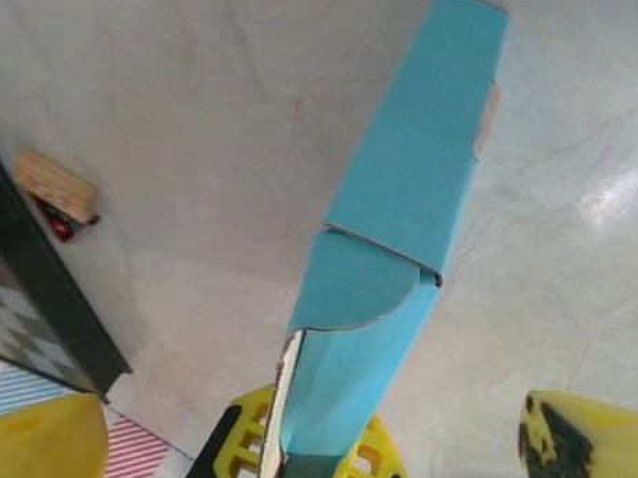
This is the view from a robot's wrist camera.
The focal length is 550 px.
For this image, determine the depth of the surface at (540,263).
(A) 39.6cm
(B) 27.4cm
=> B
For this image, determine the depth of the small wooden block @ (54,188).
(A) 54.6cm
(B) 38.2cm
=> B
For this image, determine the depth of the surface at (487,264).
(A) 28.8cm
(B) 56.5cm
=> A
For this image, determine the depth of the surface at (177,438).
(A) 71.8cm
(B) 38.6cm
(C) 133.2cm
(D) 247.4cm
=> A
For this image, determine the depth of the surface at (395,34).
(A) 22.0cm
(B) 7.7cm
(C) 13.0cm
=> A
